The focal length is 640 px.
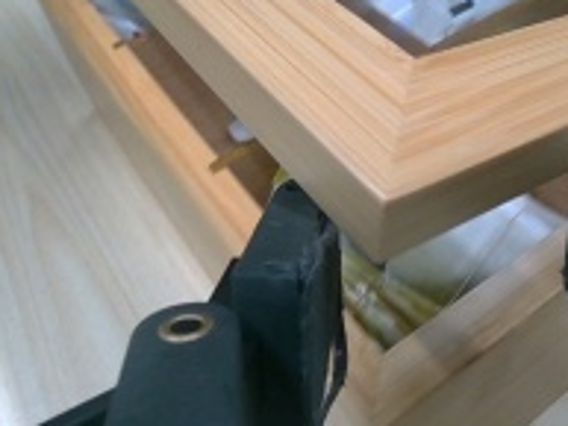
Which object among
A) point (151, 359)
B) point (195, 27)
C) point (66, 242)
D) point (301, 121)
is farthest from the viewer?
point (66, 242)

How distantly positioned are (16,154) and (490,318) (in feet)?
0.791

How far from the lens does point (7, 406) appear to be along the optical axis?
0.222 metres

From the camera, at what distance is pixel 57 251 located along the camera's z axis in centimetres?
26.1

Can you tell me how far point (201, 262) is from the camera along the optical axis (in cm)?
23.7

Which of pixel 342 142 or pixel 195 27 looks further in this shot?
pixel 195 27

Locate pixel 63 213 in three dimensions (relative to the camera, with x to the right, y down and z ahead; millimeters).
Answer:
(-86, -1, 274)

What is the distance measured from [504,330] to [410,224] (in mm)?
56

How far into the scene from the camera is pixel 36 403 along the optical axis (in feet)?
0.724

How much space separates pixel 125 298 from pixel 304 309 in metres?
0.179

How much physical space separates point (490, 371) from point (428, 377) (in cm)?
1.8

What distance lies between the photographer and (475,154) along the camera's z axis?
8.1 cm

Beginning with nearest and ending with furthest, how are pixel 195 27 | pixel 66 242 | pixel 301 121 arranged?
1. pixel 301 121
2. pixel 195 27
3. pixel 66 242

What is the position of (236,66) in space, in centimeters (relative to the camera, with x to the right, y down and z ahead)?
(-0.7, -2.2, 9.7)

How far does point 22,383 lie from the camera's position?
0.227 meters

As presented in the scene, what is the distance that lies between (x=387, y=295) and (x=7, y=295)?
0.161 meters

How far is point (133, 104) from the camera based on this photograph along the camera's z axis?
0.190 metres

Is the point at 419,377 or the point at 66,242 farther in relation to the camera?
the point at 66,242

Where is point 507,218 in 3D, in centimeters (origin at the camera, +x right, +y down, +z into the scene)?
(5.6, 0.2, 15.5)

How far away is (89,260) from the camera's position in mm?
256

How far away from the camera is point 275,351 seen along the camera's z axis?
0.073 meters

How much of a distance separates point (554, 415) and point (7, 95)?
0.286m

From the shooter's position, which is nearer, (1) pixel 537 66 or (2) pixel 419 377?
(1) pixel 537 66
